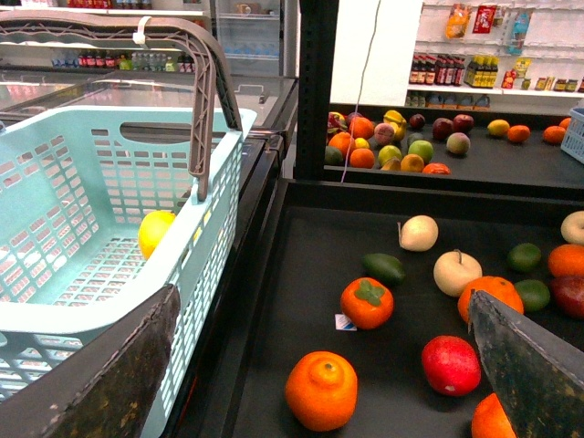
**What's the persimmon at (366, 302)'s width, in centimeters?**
About 8.5 centimeters, judging by the image.

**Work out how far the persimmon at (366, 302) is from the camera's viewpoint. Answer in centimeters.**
It's about 58.9 centimeters away.

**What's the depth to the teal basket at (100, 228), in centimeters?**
I'd say 54.1 centimeters.

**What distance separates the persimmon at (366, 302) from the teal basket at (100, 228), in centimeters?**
42.7 centimeters or so.

